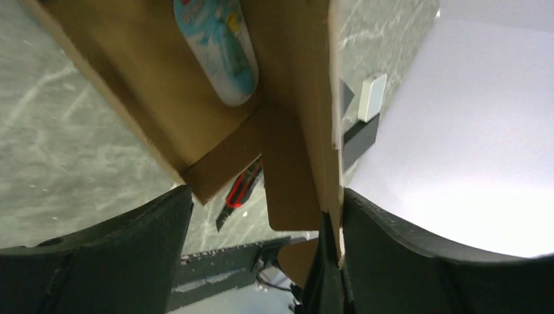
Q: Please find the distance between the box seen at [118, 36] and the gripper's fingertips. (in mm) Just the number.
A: 212
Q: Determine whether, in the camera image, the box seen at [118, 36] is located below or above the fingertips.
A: above
